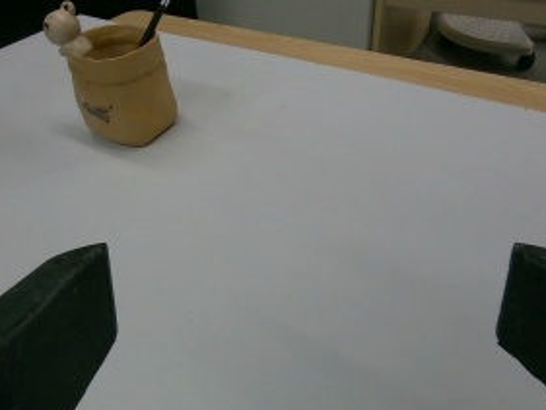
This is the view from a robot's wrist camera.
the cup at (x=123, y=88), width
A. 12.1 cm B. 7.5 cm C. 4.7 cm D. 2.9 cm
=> B. 7.5 cm
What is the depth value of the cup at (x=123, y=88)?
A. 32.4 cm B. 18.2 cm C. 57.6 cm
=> A. 32.4 cm
